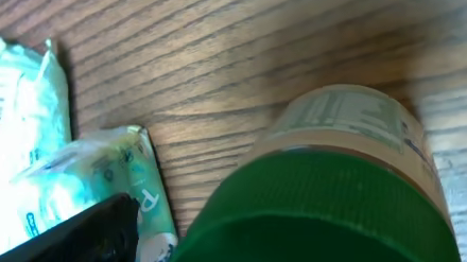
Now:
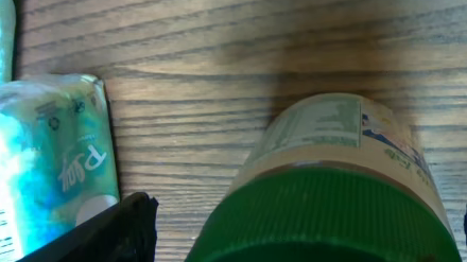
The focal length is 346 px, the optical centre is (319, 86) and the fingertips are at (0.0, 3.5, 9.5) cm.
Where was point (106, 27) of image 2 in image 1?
[142, 80]
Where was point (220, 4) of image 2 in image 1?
[237, 43]
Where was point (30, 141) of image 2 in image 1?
[90, 194]
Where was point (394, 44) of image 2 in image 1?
[409, 52]
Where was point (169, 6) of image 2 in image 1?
[192, 52]
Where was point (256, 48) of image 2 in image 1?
[277, 77]
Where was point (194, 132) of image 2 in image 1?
[232, 164]
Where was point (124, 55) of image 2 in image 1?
[161, 103]
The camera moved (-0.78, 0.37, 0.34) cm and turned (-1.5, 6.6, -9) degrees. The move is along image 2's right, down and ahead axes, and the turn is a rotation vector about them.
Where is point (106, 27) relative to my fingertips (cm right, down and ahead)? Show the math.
Match in image 1: (142, 80)
Lens distortion: small
Corrected for the turn = (142, 80) rotated by (1.5, -6.6, 9) degrees = (92, 37)
Parallax in x = 92 - 106 = -14 px
Pixels from centre = 92 - 319 = -227 px
Depth = (focal length × move right - pixels from centre × move ahead) / parallax = (346 × (-0.78) - (-227) × 0.34) / (-14) = (-269.88 - (-77.18)) / (-14) = -192.7 / (-14) = 13.8 cm
Right of the camera = (x - centre x) × depth / focal length = (106 - 319) × 13.8 / 346 = -8.5 cm
Down from the camera = (y - centre y) × depth / focal length = (27 - 86) × 13.8 / 346 = -2.4 cm
From the fingertips = (right, down, depth) - fingertips = (-8.5, -2.4, 13.8) - (0.0, 3.5, 9.5) = (-8.5, -5.9, 4.3) cm
Would closing now pinch that exact spot? no
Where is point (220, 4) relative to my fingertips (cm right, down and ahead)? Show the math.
Match in image 1: (237, 43)
Lens distortion: small
Corrected for the turn = (237, 43) rotated by (1.5, -6.6, 9) degrees = (202, 16)
Parallax in x = 202 - 220 = -18 px
Pixels from centre = 202 - 319 = -117 px
Depth = (focal length × move right - pixels from centre × move ahead) / parallax = (346 × (-0.78) - (-117) × 0.34) / (-18) = (-269.88 - (-39.78)) / (-18) = -230.1 / (-18) = 12.8 cm
Right of the camera = (x - centre x) × depth / focal length = (220 - 319) × 12.8 / 346 = -3.7 cm
Down from the camera = (y - centre y) × depth / focal length = (4 - 86) × 12.8 / 346 = -3.0 cm
From the fingertips = (right, down, depth) - fingertips = (-3.7, -3.0, 12.8) - (0.0, 3.5, 9.5) = (-3.7, -6.5, 3.3) cm
Would closing now pinch that exact spot? no
